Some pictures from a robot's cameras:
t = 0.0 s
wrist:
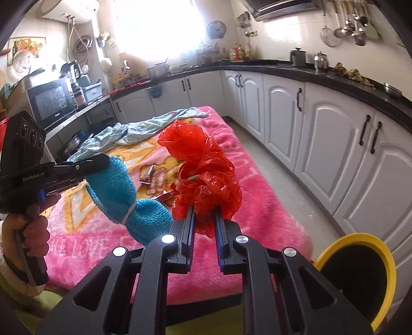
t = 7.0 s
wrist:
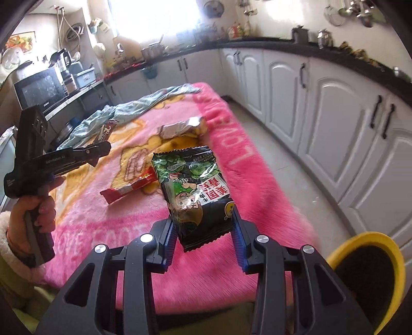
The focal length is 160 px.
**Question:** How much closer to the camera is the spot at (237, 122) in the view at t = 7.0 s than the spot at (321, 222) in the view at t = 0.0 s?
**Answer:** 33.4cm

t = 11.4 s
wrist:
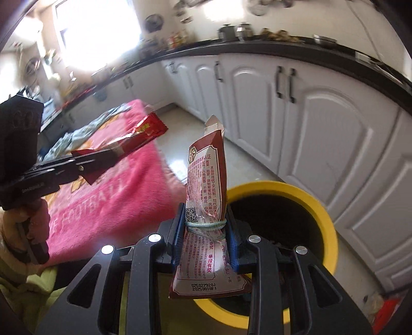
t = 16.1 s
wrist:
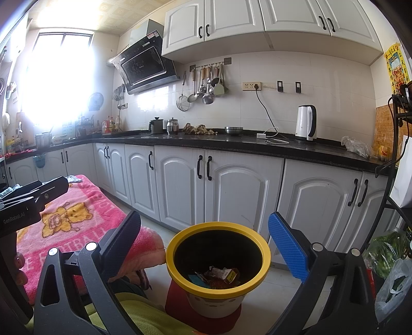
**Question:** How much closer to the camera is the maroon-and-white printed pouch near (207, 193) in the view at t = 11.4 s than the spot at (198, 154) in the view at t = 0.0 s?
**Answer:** 4.1cm

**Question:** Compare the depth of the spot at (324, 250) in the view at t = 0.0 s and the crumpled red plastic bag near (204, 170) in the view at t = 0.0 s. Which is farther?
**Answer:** the spot at (324, 250) in the view at t = 0.0 s

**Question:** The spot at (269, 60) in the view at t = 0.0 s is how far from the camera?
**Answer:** 112.4cm

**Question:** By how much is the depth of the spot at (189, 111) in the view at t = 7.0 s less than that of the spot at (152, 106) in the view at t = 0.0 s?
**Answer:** 113.3cm

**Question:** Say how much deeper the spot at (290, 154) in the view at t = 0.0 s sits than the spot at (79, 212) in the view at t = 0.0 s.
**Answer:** 57.8cm

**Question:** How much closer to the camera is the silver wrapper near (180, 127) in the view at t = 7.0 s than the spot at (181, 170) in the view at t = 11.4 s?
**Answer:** 80.4cm

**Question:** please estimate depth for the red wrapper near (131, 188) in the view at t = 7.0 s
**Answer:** 25.7cm

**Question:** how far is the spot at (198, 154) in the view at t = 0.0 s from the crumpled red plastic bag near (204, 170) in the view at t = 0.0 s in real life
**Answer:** 1.6cm

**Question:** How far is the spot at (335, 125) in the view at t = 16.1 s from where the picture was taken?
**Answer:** 82.6cm

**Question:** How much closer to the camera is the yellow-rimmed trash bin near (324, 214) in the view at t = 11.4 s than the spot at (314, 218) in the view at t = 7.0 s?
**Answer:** 44.2cm

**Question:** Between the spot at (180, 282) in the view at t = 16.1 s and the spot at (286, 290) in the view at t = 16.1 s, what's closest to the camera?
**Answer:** the spot at (180, 282) in the view at t = 16.1 s

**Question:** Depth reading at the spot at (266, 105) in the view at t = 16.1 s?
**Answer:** 108.4cm

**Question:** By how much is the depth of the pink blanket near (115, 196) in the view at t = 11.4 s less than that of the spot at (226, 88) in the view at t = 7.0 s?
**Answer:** 137.2cm

